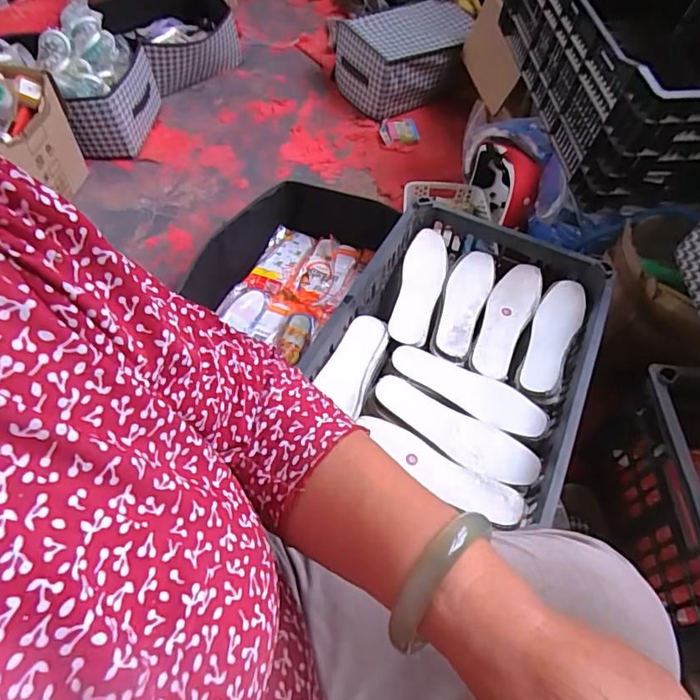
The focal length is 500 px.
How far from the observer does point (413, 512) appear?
267 millimetres

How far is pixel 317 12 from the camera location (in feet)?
6.85

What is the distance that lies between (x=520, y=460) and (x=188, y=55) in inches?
63.73

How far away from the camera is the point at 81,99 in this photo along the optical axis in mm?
1221

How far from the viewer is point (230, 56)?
5.501ft

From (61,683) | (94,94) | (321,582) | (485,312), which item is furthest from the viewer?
(94,94)

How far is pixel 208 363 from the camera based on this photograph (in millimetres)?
278

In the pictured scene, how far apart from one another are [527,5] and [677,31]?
0.41 meters

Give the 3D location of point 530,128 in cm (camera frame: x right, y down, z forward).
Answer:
(39.3, -48.4, 107.3)

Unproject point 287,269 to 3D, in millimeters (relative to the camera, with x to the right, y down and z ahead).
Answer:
(-134, -175, 1066)

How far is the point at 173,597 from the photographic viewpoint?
0.20 meters

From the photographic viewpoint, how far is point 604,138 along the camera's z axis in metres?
0.77

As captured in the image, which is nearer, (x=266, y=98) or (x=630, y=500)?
(x=630, y=500)

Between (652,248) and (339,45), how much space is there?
43.43 inches

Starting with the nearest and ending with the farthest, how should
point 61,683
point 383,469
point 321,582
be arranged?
1. point 61,683
2. point 383,469
3. point 321,582

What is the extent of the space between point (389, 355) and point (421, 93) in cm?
108.2

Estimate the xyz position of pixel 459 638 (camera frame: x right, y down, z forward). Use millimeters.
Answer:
(47, 123, 228)

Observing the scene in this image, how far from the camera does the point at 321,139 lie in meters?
1.44

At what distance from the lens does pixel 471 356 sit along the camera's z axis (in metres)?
0.76

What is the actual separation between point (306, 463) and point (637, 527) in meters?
0.64

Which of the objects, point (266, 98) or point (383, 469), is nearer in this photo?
point (383, 469)

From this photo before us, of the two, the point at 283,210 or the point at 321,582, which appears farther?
the point at 283,210

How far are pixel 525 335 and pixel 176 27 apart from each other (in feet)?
5.79
